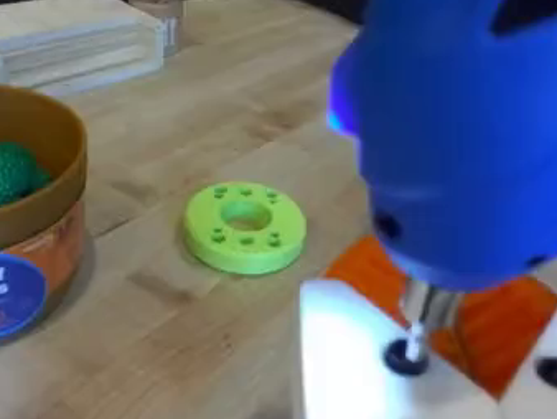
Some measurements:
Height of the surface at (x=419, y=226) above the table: 22.4 cm
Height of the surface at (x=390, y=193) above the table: 22.8 cm
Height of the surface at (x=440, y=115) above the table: 24.5 cm
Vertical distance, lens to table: 28.4 cm
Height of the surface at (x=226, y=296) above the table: 0.0 cm
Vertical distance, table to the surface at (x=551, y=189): 23.7 cm
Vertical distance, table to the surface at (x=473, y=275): 21.8 cm
